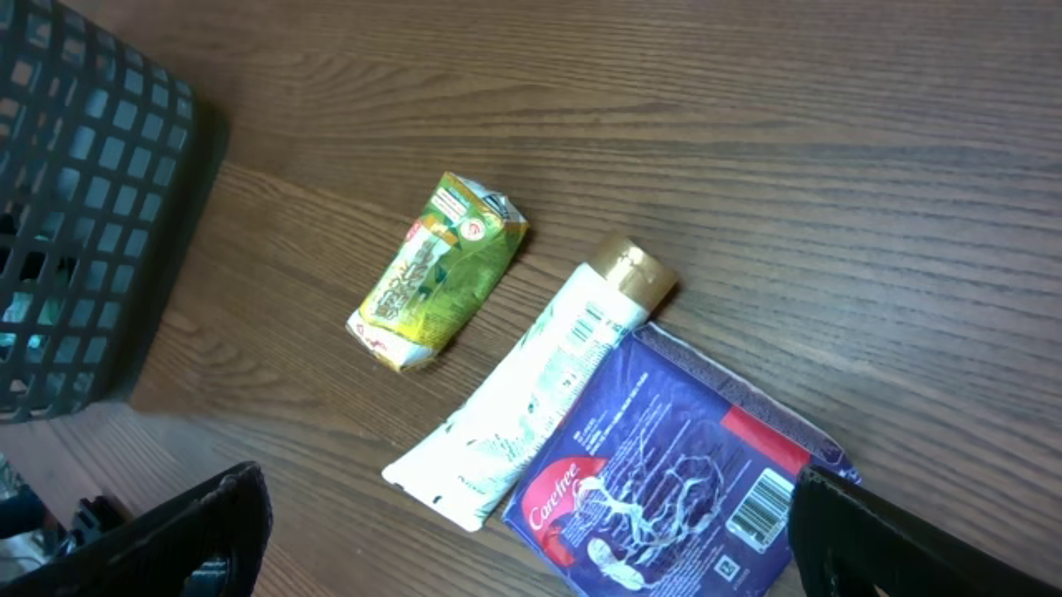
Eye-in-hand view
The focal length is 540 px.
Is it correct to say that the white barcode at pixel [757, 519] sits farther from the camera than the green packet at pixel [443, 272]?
No
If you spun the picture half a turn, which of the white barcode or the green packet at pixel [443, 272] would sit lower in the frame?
The green packet
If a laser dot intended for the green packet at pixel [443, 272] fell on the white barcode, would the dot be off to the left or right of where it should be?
Right
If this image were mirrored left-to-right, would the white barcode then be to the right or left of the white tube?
Left
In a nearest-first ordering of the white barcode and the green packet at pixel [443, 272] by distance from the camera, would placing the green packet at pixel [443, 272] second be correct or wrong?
Correct
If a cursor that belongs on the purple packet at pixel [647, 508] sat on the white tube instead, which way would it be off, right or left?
Left
